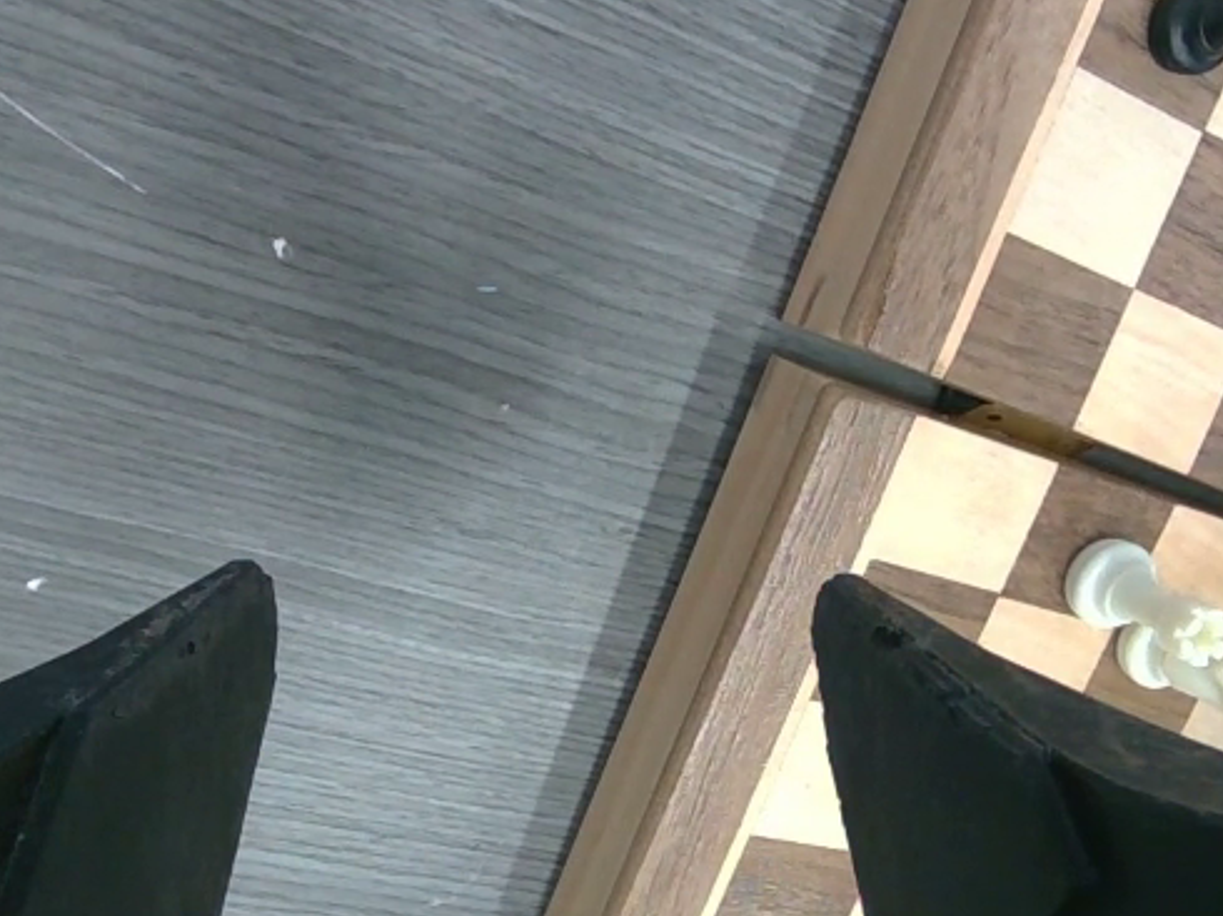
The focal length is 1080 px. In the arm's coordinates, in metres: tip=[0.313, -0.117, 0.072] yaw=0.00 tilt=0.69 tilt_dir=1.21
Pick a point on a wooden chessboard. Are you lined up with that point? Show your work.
Wooden chessboard: at (1156, 263)
Where the gripper would land if it went straight down: (461, 486)
Offset right in the picture: about 0.124 m
Offset up in the picture: about 0.041 m
Picture right, in the arm's axes = (cos(yaw), sin(yaw)) = (cos(0.00), sin(0.00)) = (1.000, 0.000)
Picture up, in the arm's axes = (-sin(yaw), cos(yaw)) = (0.000, 1.000)
Move = offset right * picture right + offset up * picture up = 0.124 * (1.000, 0.000) + 0.041 * (0.000, 1.000) = (0.124, 0.041) m
Target = tip + move = (0.313, -0.117) + (0.124, 0.041) = (0.437, -0.076) m
Length of the move = sqrt(0.124^2 + 0.041^2) = 0.131 m
Lined up (within 0.02 m)? 0.131 >= 0.02, so no
